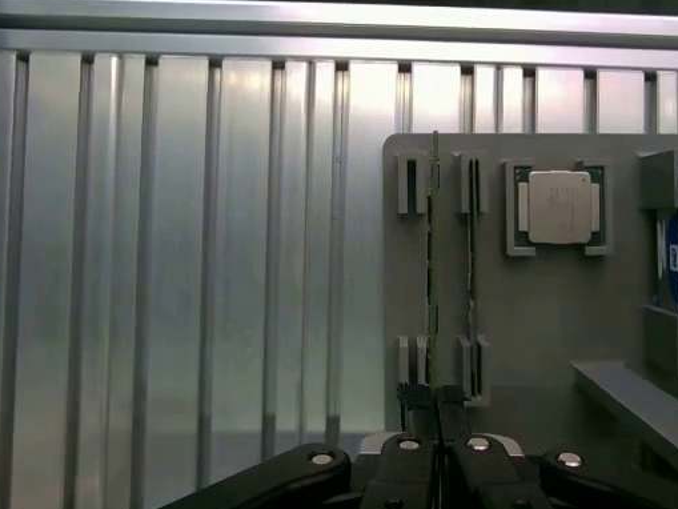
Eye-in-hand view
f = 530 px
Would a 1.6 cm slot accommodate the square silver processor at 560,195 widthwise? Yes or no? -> No
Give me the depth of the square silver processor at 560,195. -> 30.9 cm
